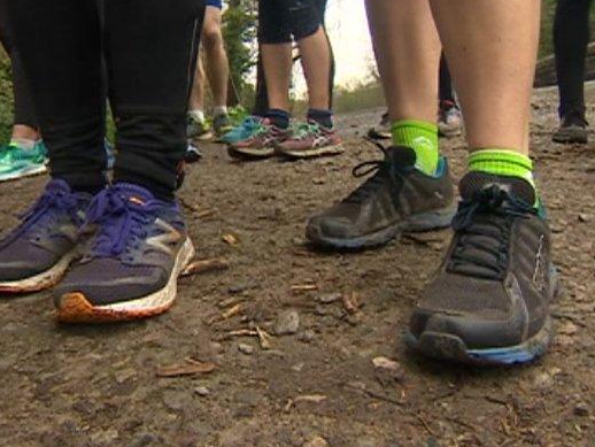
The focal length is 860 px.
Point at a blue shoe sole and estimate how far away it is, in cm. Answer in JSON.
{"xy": [480, 356], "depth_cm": 63.8}
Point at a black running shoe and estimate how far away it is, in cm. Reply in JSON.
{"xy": [491, 280], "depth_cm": 68.6}
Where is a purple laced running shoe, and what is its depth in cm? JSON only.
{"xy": [126, 259], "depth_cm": 76.4}
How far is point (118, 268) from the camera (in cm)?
75.2
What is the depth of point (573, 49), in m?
1.762
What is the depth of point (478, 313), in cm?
65.1
